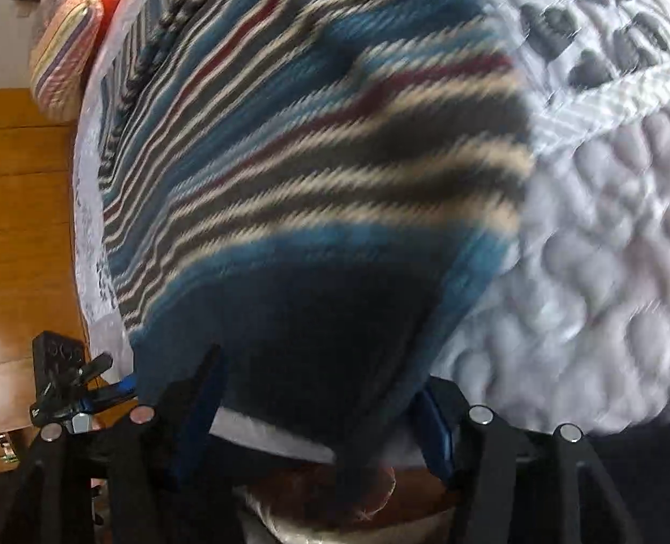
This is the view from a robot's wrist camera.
- the point at column 176, row 174 rearward offset from the point at column 460, row 240 (mm): 153
- Euclidean distance the point at column 193, row 43 to the point at column 351, row 141 (mm): 228
- farther target (the point at column 535, row 325, the point at column 172, row 20): point at column 172, row 20
- real distance the point at column 176, row 174 to the point at column 336, row 168 (mm): 185
- the point at column 193, row 43 or the point at column 351, row 141 farther away: point at column 193, row 43
